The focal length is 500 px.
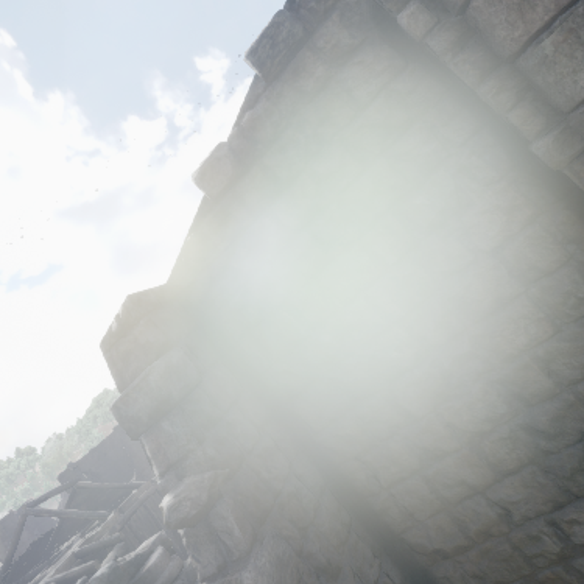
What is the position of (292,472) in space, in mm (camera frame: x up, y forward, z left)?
(-2018, 5866, 47)

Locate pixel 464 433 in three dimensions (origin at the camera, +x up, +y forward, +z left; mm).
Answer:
(-1467, 5741, -1764)

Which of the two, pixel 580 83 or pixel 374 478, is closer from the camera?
pixel 580 83

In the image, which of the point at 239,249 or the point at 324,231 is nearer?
the point at 324,231

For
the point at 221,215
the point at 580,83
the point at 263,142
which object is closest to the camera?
the point at 580,83

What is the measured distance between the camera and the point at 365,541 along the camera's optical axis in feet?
19.9

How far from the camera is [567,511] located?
5.64 m

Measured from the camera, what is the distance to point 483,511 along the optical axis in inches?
232

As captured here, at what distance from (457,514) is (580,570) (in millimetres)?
1168

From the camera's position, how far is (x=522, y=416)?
5.52m

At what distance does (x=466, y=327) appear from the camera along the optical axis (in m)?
5.45

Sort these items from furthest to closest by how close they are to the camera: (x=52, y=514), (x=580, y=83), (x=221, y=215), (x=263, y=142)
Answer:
1. (x=52, y=514)
2. (x=221, y=215)
3. (x=263, y=142)
4. (x=580, y=83)

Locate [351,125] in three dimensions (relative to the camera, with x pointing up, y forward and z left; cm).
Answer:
(176, 525, -59)

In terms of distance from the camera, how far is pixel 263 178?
5.67 metres

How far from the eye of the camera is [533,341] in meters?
5.30

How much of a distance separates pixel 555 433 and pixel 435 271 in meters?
1.93

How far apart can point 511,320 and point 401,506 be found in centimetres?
253

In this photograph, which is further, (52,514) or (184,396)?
(52,514)

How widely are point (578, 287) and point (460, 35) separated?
254 centimetres

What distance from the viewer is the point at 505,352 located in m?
5.40

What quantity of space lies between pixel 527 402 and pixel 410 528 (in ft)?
6.68

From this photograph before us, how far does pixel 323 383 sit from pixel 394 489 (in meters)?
1.43

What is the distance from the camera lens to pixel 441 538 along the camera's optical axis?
6.13 metres
